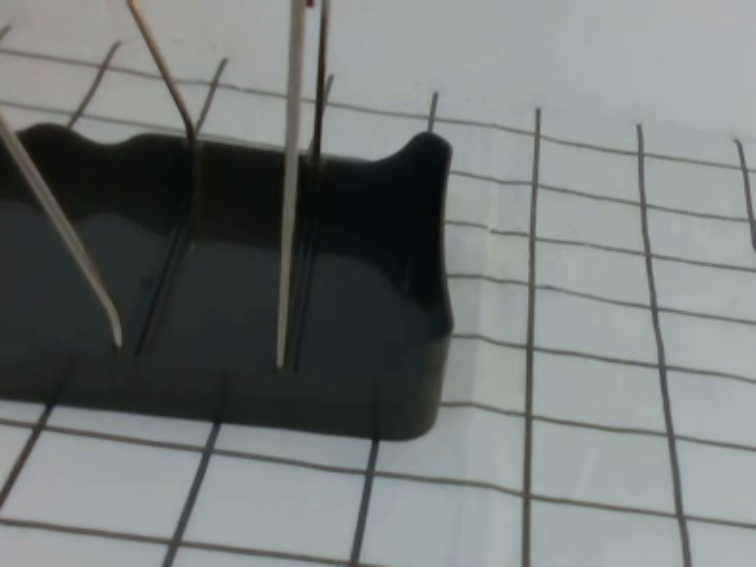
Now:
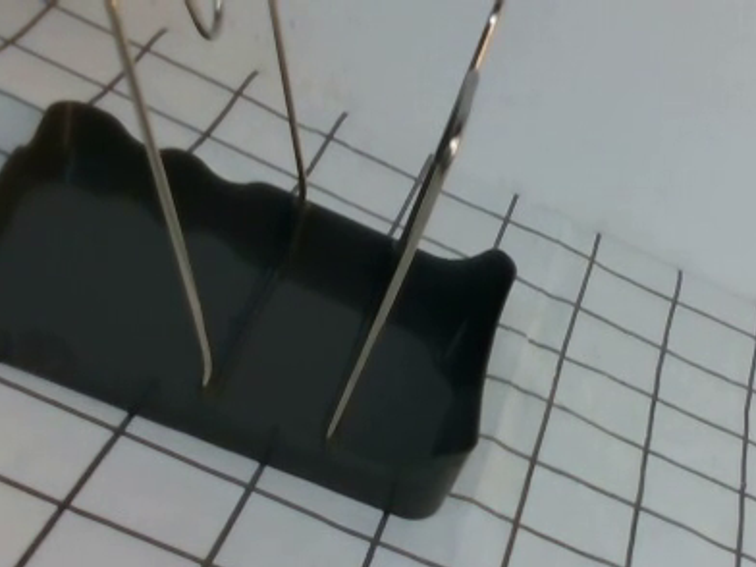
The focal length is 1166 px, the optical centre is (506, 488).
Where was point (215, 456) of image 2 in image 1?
[158, 427]
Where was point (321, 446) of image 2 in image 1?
[277, 380]
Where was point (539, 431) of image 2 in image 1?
[527, 317]
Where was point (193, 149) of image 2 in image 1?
[63, 126]
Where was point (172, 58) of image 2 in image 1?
[23, 51]
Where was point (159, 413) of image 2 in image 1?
[82, 398]
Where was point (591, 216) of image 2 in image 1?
[525, 95]
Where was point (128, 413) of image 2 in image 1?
[45, 406]
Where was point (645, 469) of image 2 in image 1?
[658, 327]
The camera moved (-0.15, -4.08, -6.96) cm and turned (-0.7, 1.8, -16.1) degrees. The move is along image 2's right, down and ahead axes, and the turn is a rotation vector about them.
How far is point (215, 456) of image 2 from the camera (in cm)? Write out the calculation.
Match in image 1: (158, 427)
Lens distortion: small
Without the rotation = (158, 427) rotated by (0.7, -1.8, 16.1) degrees = (151, 312)
Shift in y = 312 − 456 = -144 px
Pixels from centre = 312 − 488 = -176 px
Depth = (focal length × move down − pixels from centre × move ahead) ÷ shift = (1166 × (-4.08) − (-176) × (-6.96)) ÷ (-144) = (-4757.28 − 1224.96) ÷ (-144) = -5982.24 ÷ (-144) = 41.5 cm
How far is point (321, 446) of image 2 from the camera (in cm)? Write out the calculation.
Match in image 1: (277, 380)
Lens distortion: small
Without the rotation = (277, 380) rotated by (0.7, -1.8, 16.1) degrees = (280, 300)
Shift in y = 300 − 446 = -146 px
Pixels from centre = 300 − 488 = -188 px
Depth = (focal length × move down − pixels from centre × move ahead) ÷ shift = (1166 × (-4.08) − (-188) × (-6.96)) ÷ (-146) = (-4757.28 − 1308.48) ÷ (-146) = -6065.76 ÷ (-146) = 41.5 cm
